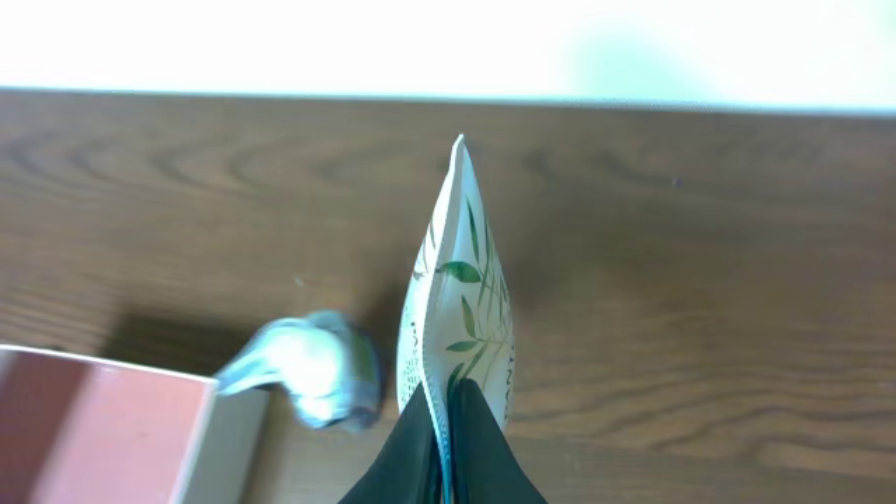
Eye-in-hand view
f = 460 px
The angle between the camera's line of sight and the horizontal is 67°.
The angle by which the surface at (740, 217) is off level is 0°.
